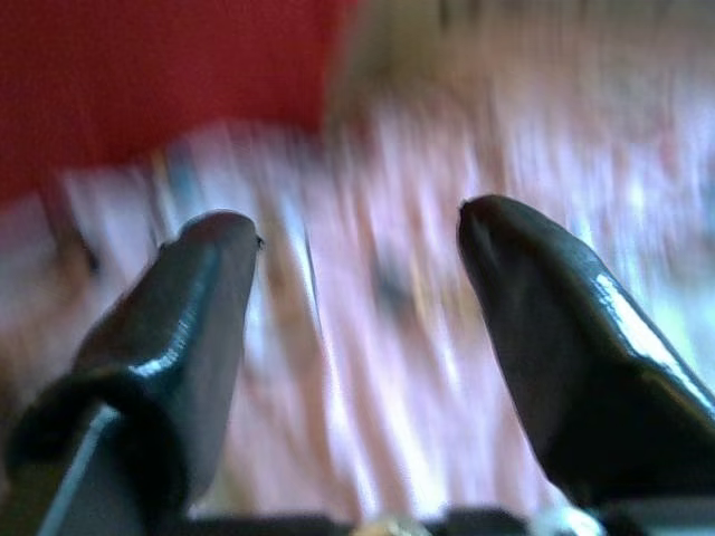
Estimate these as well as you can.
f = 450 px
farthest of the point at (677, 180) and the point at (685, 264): point at (677, 180)
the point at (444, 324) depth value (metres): 0.341
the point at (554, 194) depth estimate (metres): 0.429
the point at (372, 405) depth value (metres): 0.308
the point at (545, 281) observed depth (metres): 0.067
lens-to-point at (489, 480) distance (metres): 0.287
